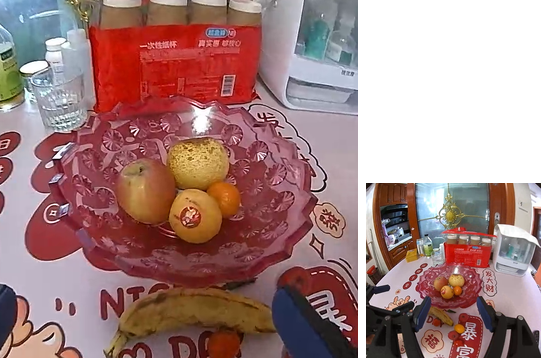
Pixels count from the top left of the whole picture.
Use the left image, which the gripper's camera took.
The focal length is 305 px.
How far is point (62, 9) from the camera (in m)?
0.506
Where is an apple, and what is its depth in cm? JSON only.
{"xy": [146, 191], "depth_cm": 30.1}
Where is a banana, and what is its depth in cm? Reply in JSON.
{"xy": [195, 312], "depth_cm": 24.1}
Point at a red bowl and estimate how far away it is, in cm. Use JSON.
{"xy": [272, 243], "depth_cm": 25.7}
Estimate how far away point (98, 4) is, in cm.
35.6
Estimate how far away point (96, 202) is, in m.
0.322
